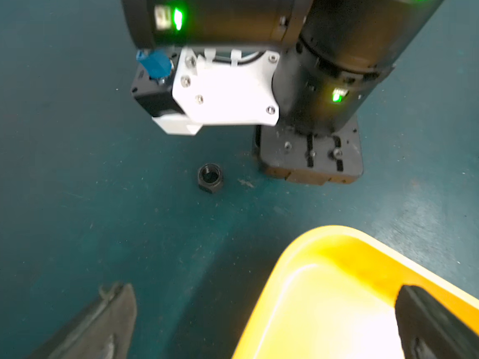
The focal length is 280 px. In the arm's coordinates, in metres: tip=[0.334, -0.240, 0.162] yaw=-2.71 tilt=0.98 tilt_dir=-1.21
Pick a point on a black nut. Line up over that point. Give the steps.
Black nut: pixel (209, 174)
Where the gripper would land: (246, 305)
Offset right in the image ≈ -0.038 m
Offset up in the image ≈ 0.103 m
Image right, in the arm's axes = (cos(yaw), sin(yaw)) = (cos(-2.71), sin(-2.71)) = (-0.908, -0.418)
Image up, in the arm's axes = (-sin(yaw), cos(yaw)) = (0.418, -0.908)
Move = offset right · image right + offset up · image up = -0.038 · (-0.908, -0.418) + 0.103 · (0.418, -0.908) = (0.078, -0.078) m
Goal = tip + move = (0.334, -0.240) + (0.078, -0.078) = (0.412, -0.318) m
Distance to move = √(0.078² + (-0.078)²) = 0.110 m
Lined up before the move (within 0.02 m)? 0.110 ≥ 0.02, so no
